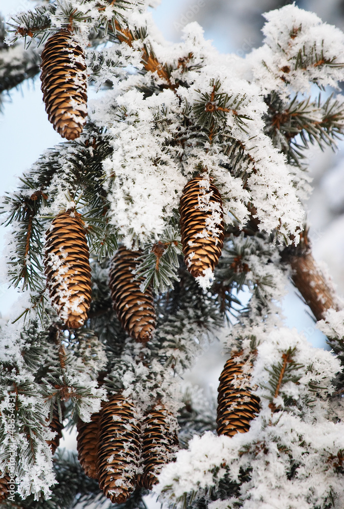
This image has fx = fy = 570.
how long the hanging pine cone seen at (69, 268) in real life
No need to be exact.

About 108 mm

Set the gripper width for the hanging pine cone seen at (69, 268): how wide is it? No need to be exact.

About 42 mm

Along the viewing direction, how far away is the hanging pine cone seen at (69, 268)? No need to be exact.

About 522 mm

